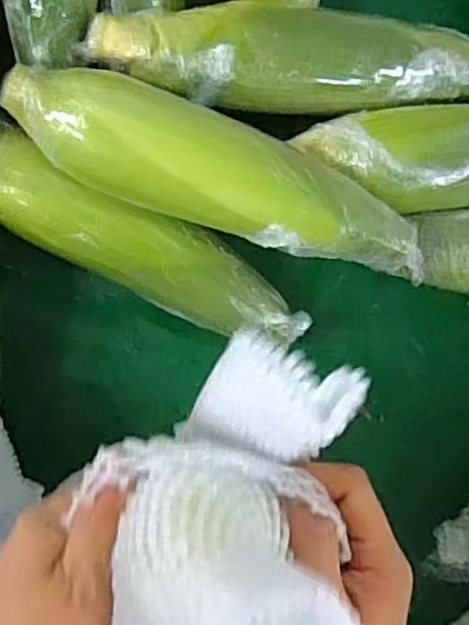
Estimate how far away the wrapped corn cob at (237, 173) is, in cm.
36.5
